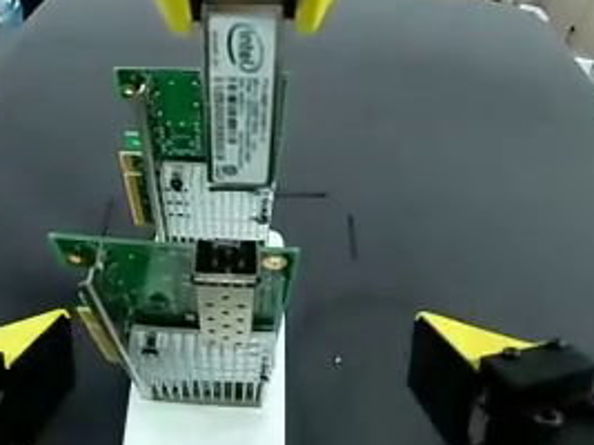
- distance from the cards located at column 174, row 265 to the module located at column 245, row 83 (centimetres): 5.2
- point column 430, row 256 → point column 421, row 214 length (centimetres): 3.6
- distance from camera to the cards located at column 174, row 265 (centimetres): 12.1
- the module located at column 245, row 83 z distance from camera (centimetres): 10.3
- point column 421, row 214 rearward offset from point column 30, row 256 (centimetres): 6.2
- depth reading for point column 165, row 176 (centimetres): 19.5
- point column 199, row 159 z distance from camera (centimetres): 19.4
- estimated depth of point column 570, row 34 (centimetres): 163.5
